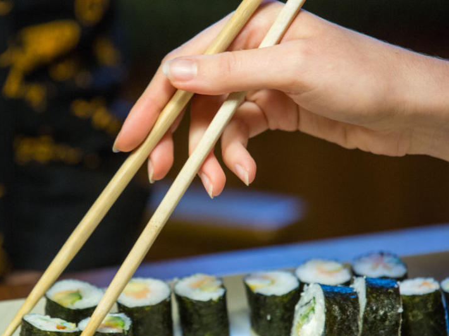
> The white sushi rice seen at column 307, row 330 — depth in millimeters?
about 450 mm
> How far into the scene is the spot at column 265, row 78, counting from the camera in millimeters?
about 437 mm
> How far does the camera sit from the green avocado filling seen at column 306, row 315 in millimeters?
about 457 mm
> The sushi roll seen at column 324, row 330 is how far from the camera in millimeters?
about 434 mm
